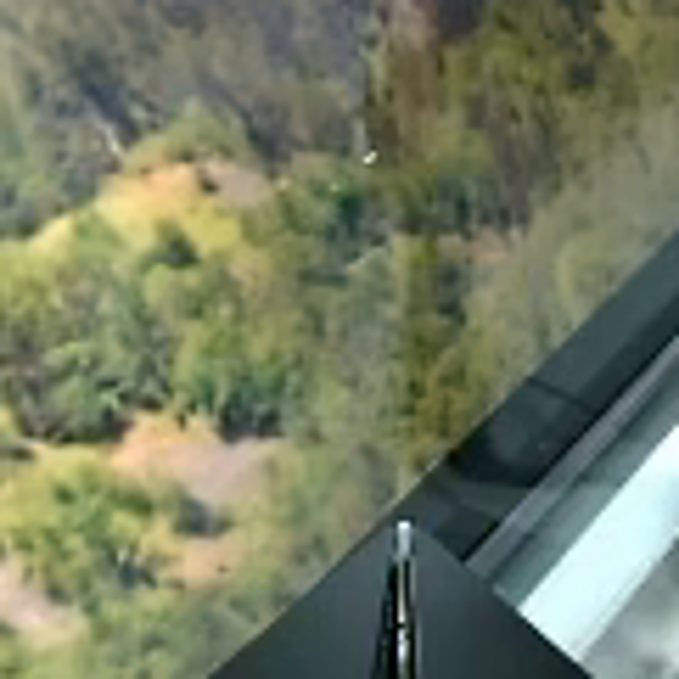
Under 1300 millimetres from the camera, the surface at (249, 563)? yep
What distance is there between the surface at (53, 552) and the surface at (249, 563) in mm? 83
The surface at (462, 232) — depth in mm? 623
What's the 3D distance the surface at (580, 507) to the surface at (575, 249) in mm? 128
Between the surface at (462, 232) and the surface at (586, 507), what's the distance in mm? 143
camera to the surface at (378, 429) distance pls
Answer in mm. 582
